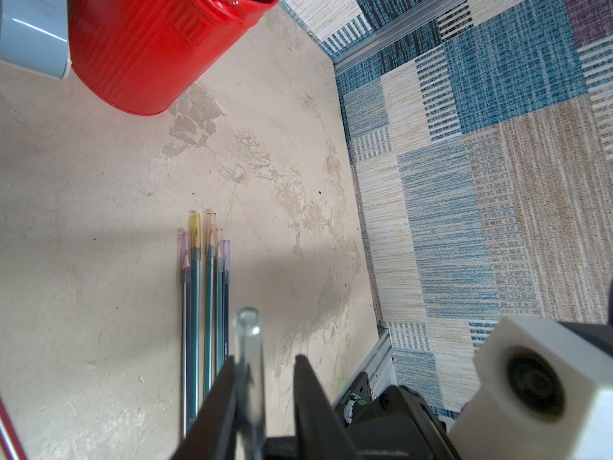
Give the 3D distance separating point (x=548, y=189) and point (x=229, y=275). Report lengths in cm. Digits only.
63.3
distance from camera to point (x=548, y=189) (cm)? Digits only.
57.1
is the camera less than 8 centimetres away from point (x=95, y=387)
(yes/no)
No.
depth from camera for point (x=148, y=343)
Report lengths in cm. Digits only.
20.2
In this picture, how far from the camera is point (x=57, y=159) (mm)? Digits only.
163
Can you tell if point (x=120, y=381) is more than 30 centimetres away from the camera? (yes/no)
No.
